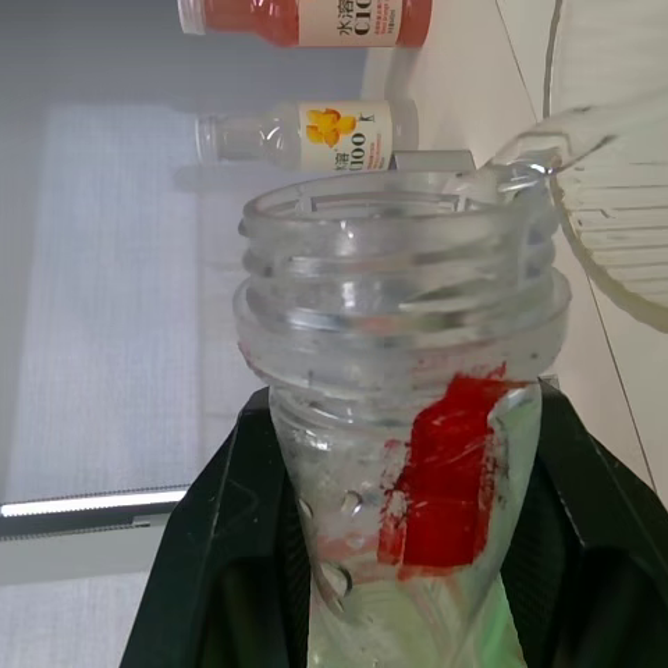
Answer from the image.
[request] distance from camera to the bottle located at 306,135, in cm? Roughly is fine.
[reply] It's about 48 cm away.
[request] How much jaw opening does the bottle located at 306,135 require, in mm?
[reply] About 57 mm.
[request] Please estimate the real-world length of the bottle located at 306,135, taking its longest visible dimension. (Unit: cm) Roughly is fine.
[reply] Probably 19 cm.
